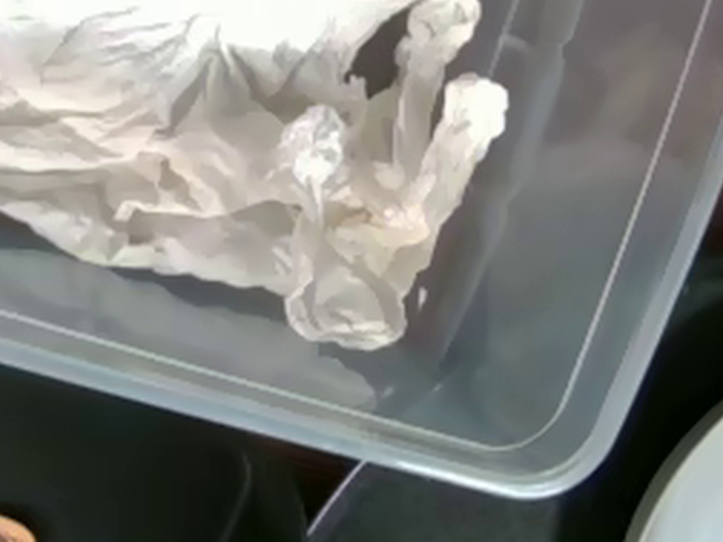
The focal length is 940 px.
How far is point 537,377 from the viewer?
0.22 meters

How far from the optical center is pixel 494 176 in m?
0.29

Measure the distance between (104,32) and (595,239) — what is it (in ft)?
0.43

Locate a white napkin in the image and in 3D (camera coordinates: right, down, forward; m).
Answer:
(182,130), at (-0.047, -0.037, 0.243)

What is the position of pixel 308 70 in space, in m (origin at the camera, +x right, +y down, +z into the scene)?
(-0.015, -0.056, 0.255)

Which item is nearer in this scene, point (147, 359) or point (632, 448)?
point (147, 359)

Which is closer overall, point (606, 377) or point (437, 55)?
point (606, 377)

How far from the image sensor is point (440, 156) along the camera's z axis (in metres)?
0.25

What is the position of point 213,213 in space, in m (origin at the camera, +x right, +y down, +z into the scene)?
(-0.040, -0.016, 0.250)

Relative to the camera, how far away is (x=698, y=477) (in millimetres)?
328

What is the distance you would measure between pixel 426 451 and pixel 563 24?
0.491 feet

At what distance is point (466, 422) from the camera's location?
8.82 inches

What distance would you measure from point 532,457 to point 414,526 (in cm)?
11.7

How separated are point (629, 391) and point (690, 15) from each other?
8.5 cm

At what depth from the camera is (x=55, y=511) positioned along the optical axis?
0.28 m

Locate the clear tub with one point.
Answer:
[684,130]

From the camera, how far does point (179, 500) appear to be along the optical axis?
0.937 ft

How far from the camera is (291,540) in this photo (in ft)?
0.97

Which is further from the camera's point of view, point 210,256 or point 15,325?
point 210,256
